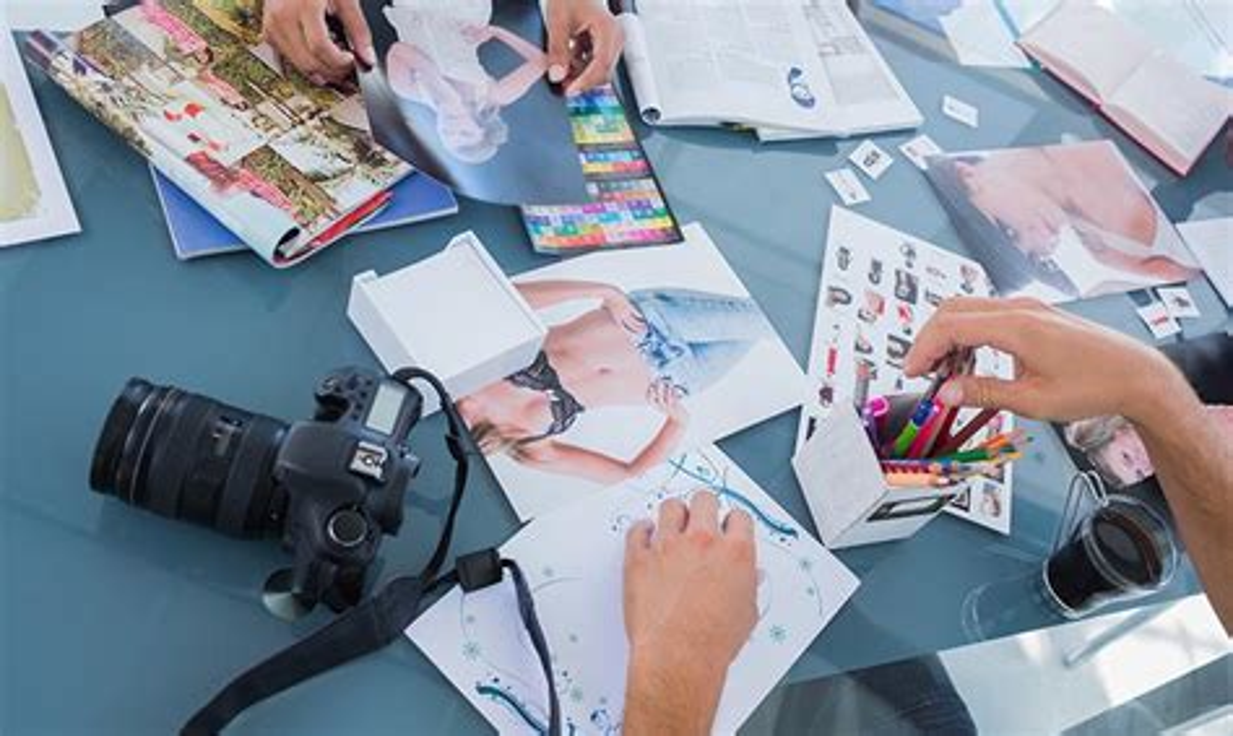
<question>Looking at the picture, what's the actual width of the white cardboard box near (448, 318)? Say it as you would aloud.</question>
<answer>twelve centimetres</answer>
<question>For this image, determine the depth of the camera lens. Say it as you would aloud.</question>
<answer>one hundred seven centimetres</answer>
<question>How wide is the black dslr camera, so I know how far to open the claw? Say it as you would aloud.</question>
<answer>thirteen centimetres</answer>
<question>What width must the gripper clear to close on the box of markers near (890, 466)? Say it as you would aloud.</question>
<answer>nine centimetres</answer>
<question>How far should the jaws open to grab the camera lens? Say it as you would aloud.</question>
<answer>eight centimetres</answer>
